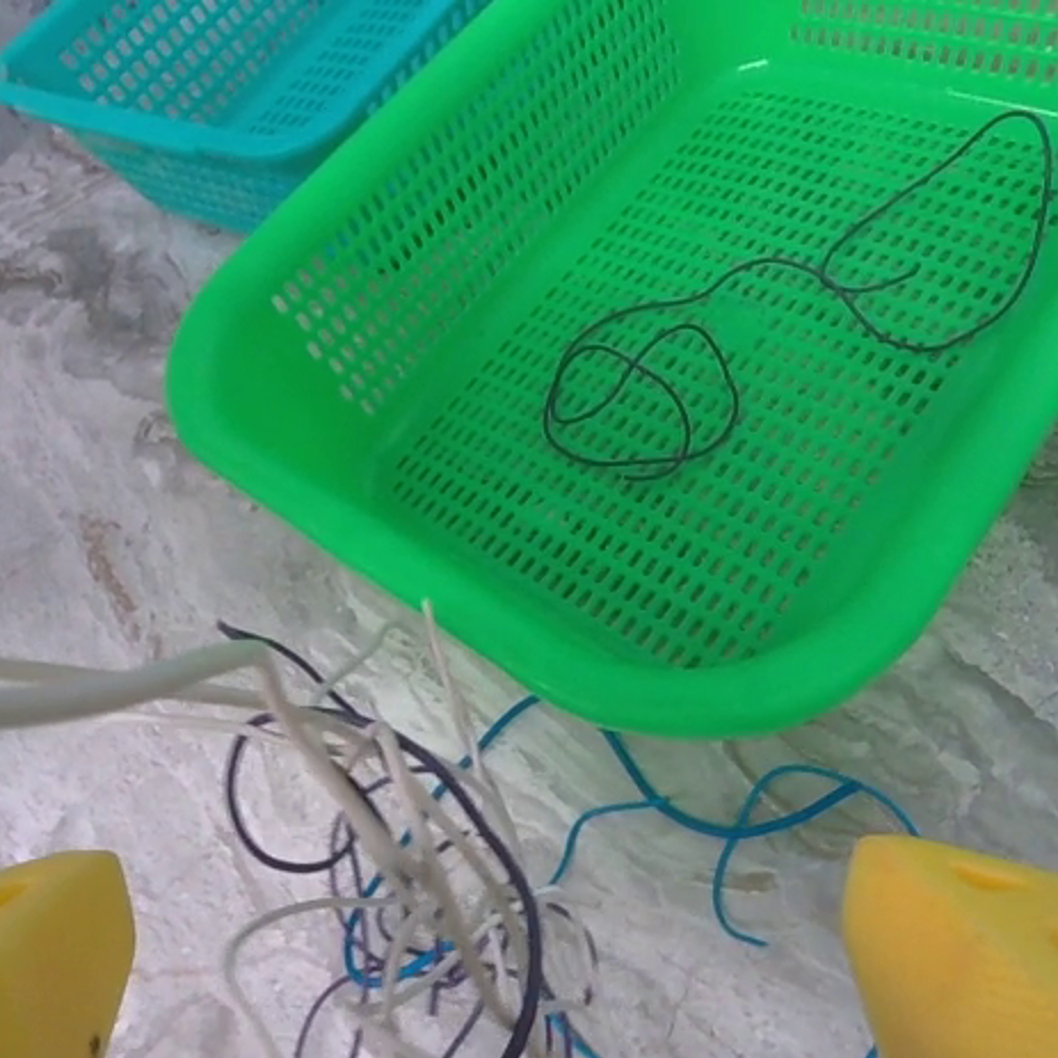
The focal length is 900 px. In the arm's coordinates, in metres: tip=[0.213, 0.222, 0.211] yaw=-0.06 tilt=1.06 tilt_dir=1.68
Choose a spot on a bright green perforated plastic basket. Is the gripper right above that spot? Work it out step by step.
Bright green perforated plastic basket: pixel (592, 154)
Spot straight below the gripper: (690, 1047)
Offset right in the image ≈ 0.011 m, ignoring height (the point only appears left of the landing spot because of the viewpoint)
Offset up in the image ≈ 0.363 m
Image right, in the arm's axes = (cos(yaw), sin(yaw)) = (cos(-0.06), sin(-0.06)) = (0.998, -0.060)
Image up, in the arm's axes = (-sin(yaw), cos(yaw)) = (0.060, 0.998)
Move = offset right * image right + offset up * image up = 0.011 * (0.998, -0.060) + 0.363 * (0.060, 0.998) = (0.033, 0.362) m
Goal = tip + move = (0.213, 0.222) + (0.033, 0.362) = (0.246, 0.584) m
Length of the move = sqrt(0.033^2 + 0.362^2) = 0.364 m
Lined up (within 0.02 m)? 0.364 >= 0.02, so no
